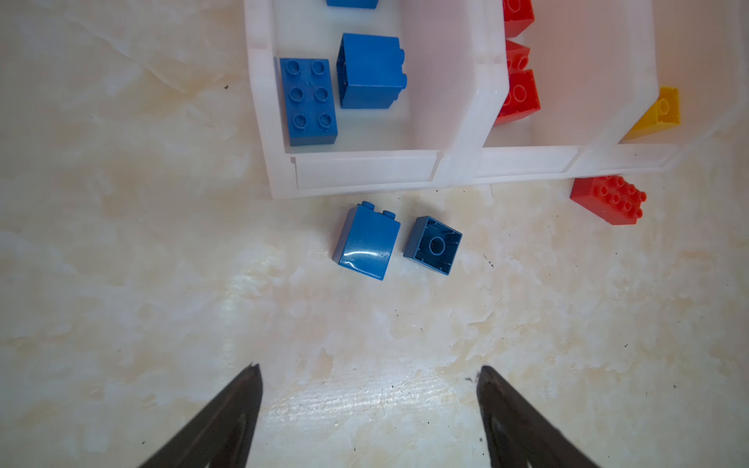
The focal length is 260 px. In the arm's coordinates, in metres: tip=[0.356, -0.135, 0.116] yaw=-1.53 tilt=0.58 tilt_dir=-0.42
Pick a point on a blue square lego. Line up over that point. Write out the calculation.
Blue square lego: pixel (365, 246)
Where the gripper would land: (332, 309)
Offset right in the image ≈ 0.017 m
Offset up in the image ≈ 0.043 m
Image right, in the arm's axes = (cos(yaw), sin(yaw)) = (cos(-1.53), sin(-1.53)) = (0.041, -0.999)
Image up, in the arm's axes = (-sin(yaw), cos(yaw)) = (0.999, 0.041)
Move = offset right × image right + offset up × image up = 0.017 × (0.041, -0.999) + 0.043 × (0.999, 0.041) = (0.044, -0.015) m
Target = tip + move = (0.356, -0.135) + (0.044, -0.015) = (0.400, -0.150) m
Length of the move = √(0.044² + (-0.015)²) = 0.046 m
Already lined up (within 0.02 m)? 0.046 ≥ 0.02, so no
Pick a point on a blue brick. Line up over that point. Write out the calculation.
Blue brick: pixel (373, 80)
Where the gripper would land: (332, 309)
Offset right in the image ≈ 0.021 m
Offset up in the image ≈ 0.143 m
Image right, in the arm's axes = (cos(yaw), sin(yaw)) = (cos(-1.53), sin(-1.53)) = (0.041, -0.999)
Image up, in the arm's axes = (-sin(yaw), cos(yaw)) = (0.999, 0.041)
Move = offset right × image right + offset up × image up = 0.021 × (0.041, -0.999) + 0.143 × (0.999, 0.041) = (0.144, -0.015) m
Target = tip + move = (0.356, -0.135) + (0.144, -0.015) = (0.500, -0.150) m
Length of the move = √(0.144² + (-0.015)²) = 0.145 m
Already lined up (within 0.02 m)? 0.145 ≥ 0.02, so no
